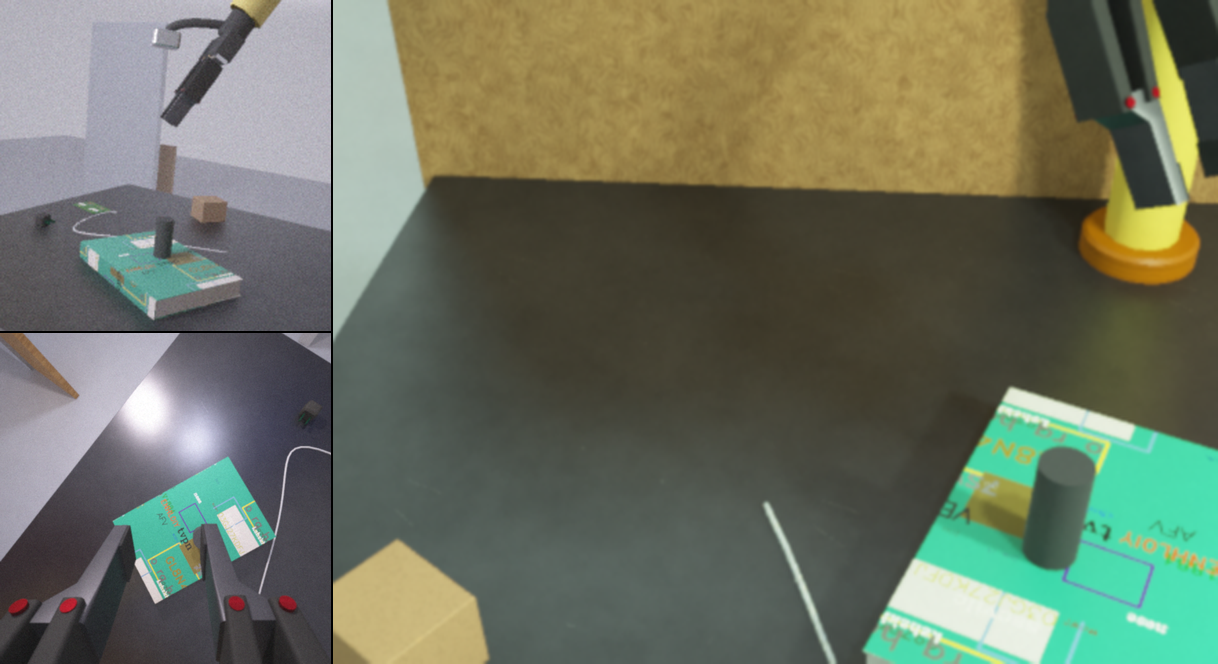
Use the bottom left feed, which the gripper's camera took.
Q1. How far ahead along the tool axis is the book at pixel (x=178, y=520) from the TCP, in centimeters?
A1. Something like 19.7 centimeters.

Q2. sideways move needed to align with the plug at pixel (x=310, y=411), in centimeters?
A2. Looks like 23.6 centimeters to the right.

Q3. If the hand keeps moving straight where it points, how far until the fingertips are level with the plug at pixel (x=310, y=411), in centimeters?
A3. Around 29.2 centimeters forward.

